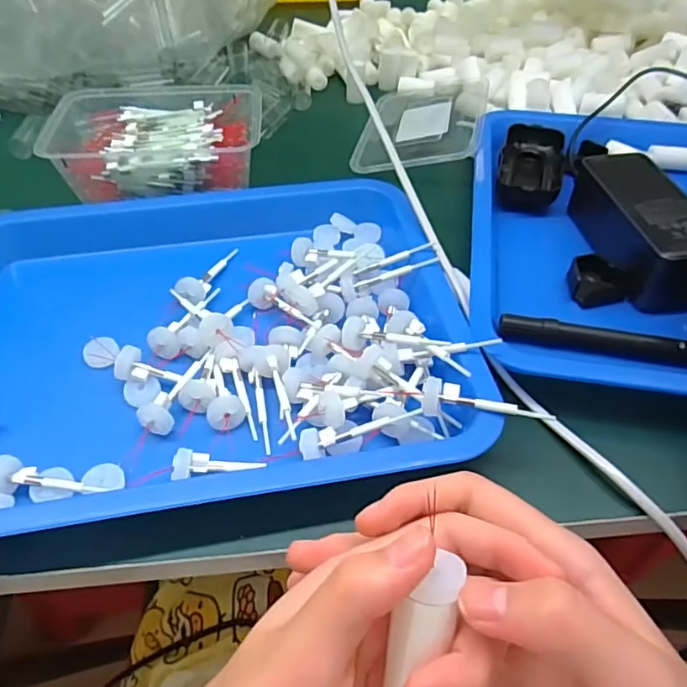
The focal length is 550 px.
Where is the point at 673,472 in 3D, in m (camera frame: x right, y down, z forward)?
(0.185, 0.072, 0.311)

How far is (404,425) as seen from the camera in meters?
0.30

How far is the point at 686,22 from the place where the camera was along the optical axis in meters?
0.60

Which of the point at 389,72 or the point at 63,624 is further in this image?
the point at 63,624

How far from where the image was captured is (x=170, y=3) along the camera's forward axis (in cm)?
59.0

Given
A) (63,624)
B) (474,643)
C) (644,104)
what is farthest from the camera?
(63,624)

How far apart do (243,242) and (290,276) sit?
128 mm

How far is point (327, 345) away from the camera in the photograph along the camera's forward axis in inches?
13.34

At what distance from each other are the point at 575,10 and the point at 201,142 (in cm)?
51.5

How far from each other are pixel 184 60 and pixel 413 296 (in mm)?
436

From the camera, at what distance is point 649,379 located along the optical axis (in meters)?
0.33

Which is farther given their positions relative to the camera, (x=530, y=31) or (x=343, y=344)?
(x=530, y=31)

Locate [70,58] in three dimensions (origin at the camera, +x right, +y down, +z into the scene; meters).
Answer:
(-0.282, -0.295, 0.574)

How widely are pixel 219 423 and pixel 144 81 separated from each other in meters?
0.49

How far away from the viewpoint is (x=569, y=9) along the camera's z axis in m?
0.68

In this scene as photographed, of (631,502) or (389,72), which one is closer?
(631,502)

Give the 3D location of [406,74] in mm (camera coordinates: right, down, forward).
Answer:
(70, -302, 621)

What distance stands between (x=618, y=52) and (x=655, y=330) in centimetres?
40.5

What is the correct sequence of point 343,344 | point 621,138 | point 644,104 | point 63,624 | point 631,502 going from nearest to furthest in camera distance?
point 631,502 → point 343,344 → point 621,138 → point 644,104 → point 63,624

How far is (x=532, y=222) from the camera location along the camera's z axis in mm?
459

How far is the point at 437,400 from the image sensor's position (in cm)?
29.2

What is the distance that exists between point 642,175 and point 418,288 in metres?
0.20

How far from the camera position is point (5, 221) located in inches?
15.43
